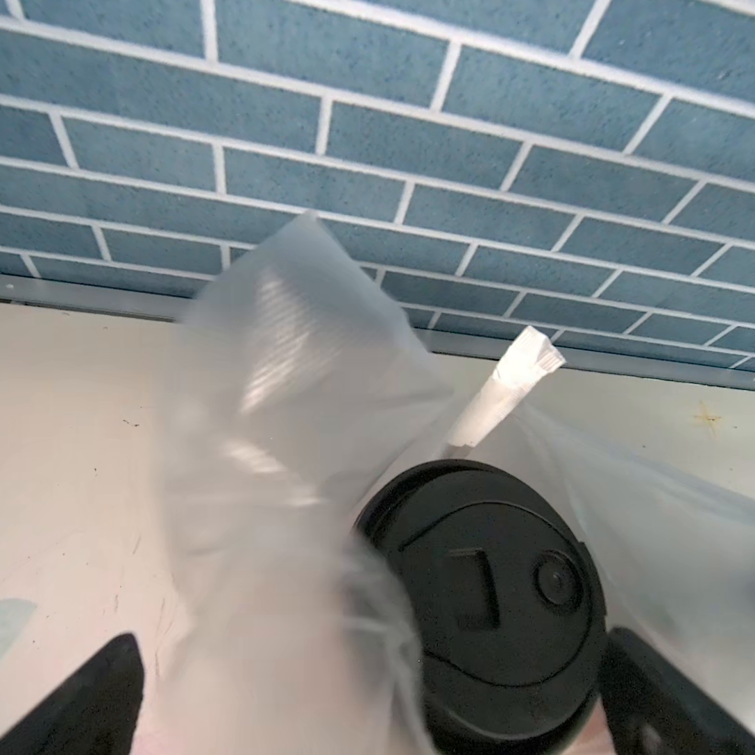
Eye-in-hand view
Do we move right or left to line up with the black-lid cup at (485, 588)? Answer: Pretty sure it's right.
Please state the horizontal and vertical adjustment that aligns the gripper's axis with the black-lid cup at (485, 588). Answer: Go 3.5 cm to the right and 3.2 cm down.
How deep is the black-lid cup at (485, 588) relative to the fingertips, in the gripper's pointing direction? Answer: 3.7 cm or so.
